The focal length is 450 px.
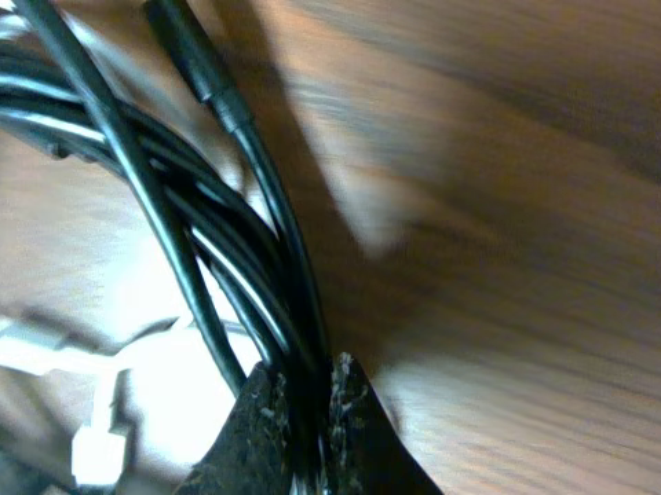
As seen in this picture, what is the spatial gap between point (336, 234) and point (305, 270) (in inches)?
0.46

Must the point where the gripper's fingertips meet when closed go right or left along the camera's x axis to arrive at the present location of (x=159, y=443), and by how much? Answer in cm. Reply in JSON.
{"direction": "left", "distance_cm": 4.1}

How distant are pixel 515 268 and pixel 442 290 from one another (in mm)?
14

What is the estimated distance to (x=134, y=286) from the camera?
10.7 cm

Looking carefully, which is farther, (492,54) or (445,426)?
(445,426)

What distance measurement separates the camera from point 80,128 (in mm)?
81

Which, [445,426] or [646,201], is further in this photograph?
[445,426]

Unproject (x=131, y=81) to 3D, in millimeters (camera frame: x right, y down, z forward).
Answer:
(-42, -35, 91)

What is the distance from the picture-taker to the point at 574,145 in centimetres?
8.0

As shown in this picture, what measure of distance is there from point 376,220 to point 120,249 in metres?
0.062

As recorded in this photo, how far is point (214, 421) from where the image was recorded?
116 mm

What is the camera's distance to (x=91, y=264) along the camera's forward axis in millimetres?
108

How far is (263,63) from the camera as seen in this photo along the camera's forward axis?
3.35 inches

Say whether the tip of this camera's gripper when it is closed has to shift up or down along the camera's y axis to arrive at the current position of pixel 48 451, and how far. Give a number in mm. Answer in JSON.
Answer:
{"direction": "down", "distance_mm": 29}

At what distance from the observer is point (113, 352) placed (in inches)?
4.53

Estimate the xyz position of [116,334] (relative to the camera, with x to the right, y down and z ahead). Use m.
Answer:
(-0.056, 0.023, 0.113)

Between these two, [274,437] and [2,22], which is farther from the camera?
[2,22]

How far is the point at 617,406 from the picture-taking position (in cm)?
9.4

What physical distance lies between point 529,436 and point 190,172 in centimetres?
9.0

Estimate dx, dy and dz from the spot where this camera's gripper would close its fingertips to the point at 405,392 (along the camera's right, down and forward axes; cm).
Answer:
(2.4, -0.2, 0.8)

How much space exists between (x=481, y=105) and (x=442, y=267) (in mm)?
31

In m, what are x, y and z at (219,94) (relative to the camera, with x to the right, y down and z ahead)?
(-0.021, -0.029, 0.082)

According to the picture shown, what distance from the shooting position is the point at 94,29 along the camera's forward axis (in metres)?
0.089

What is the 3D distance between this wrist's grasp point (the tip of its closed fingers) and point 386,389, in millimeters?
21

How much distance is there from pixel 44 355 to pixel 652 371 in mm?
142
